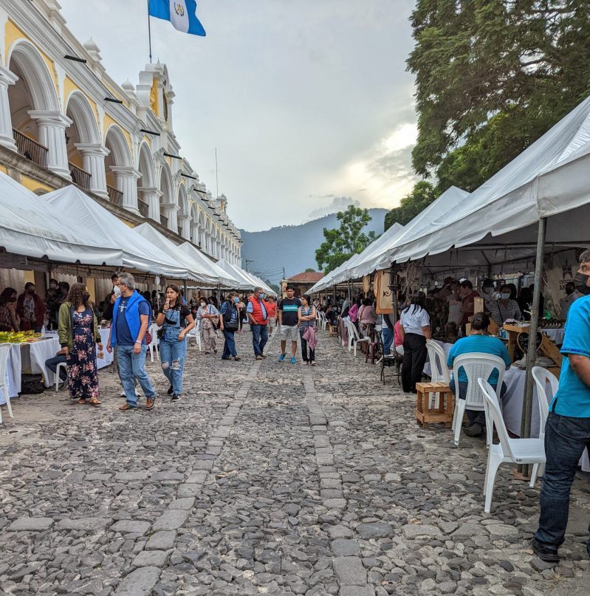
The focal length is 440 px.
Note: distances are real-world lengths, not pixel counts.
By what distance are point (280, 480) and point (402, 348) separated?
398 centimetres

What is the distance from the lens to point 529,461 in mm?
3014

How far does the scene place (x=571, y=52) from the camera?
32.2 feet

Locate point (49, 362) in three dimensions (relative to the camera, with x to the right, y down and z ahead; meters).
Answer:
(-4.10, 1.08, 7.27)

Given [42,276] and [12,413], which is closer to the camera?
[12,413]

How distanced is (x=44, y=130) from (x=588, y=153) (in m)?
14.5

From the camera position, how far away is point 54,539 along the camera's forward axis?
2.88m

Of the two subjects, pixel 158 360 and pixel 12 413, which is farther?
pixel 158 360

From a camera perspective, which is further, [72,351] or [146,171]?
[146,171]

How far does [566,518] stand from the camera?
2.51 metres

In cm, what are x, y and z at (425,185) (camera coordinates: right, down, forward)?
(1335, -1146, 4450)

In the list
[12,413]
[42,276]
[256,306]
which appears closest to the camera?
[12,413]

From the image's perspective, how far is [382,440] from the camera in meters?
4.83

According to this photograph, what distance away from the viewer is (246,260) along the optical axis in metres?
76.2

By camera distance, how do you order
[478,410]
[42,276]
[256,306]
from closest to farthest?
[478,410] → [256,306] → [42,276]

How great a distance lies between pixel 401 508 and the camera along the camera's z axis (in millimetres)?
3281

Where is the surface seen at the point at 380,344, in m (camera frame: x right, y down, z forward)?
(1.96, 1.06, 9.95)

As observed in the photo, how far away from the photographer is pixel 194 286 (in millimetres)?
21469

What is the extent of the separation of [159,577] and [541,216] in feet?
11.5

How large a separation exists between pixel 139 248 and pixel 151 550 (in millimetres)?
7930

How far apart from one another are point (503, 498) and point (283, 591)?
77.0 inches

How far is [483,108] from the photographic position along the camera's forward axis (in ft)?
38.2

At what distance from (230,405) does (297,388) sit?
160 centimetres
